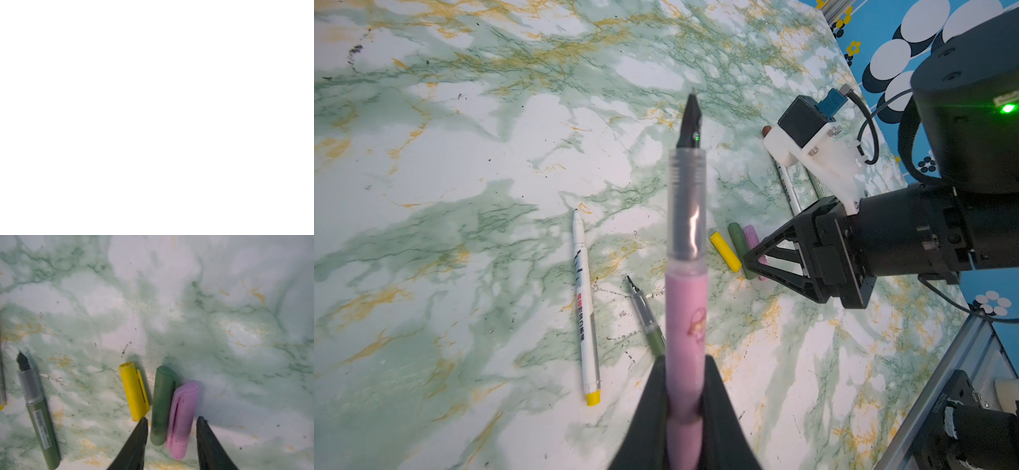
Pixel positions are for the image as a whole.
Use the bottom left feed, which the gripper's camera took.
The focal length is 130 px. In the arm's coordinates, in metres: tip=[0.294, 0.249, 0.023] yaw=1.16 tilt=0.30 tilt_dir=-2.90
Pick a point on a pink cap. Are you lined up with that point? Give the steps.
Pink cap: pixel (182, 418)
Where the gripper would land: (170, 421)
Offset right in the picture ≈ 0.009 m
Offset up in the picture ≈ 0.006 m
Picture right, in the arm's axes = (cos(yaw), sin(yaw)) = (cos(1.16), sin(1.16)) = (0.399, 0.917)
Picture up, in the arm's axes = (-sin(yaw), cos(yaw)) = (-0.917, 0.399)
Move = offset right * picture right + offset up * picture up = 0.009 * (0.399, 0.917) + 0.006 * (-0.917, 0.399) = (-0.002, 0.011) m
Goal = tip + move = (0.294, 0.249) + (-0.002, 0.011) = (0.292, 0.260) m
Distance to move = sqrt((-0.002)^2 + 0.011^2) = 0.011 m
Lined up (within 0.02 m)? 0.011 < 0.02, so yes
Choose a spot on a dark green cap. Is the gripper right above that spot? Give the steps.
Dark green cap: pixel (163, 404)
Where the gripper would land: (170, 421)
Offset right in the picture ≈ -0.005 m
Offset up in the picture ≈ 0.014 m
Picture right, in the arm's axes = (cos(yaw), sin(yaw)) = (cos(1.16), sin(1.16)) = (0.399, 0.917)
Picture up, in the arm's axes = (-sin(yaw), cos(yaw)) = (-0.917, 0.399)
Move = offset right * picture right + offset up * picture up = -0.005 * (0.399, 0.917) + 0.014 * (-0.917, 0.399) = (-0.015, 0.001) m
Goal = tip + move = (0.294, 0.249) + (-0.015, 0.001) = (0.279, 0.250) m
Distance to move = sqrt((-0.015)^2 + 0.001^2) = 0.015 m
Lined up (within 0.02 m)? 0.015 < 0.02, so yes
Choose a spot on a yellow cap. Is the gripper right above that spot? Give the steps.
Yellow cap: pixel (134, 391)
Where the gripper would land: (170, 421)
Offset right in the picture ≈ -0.025 m
Offset up in the picture ≈ 0.021 m
Picture right, in the arm's axes = (cos(yaw), sin(yaw)) = (cos(1.16), sin(1.16)) = (0.399, 0.917)
Picture up, in the arm's axes = (-sin(yaw), cos(yaw)) = (-0.917, 0.399)
Move = offset right * picture right + offset up * picture up = -0.025 * (0.399, 0.917) + 0.021 * (-0.917, 0.399) = (-0.029, -0.015) m
Goal = tip + move = (0.294, 0.249) + (-0.029, -0.015) = (0.265, 0.234) m
Distance to move = sqrt((-0.029)^2 + (-0.015)^2) = 0.033 m
Lined up (within 0.02 m)? 0.033 >= 0.02, so no
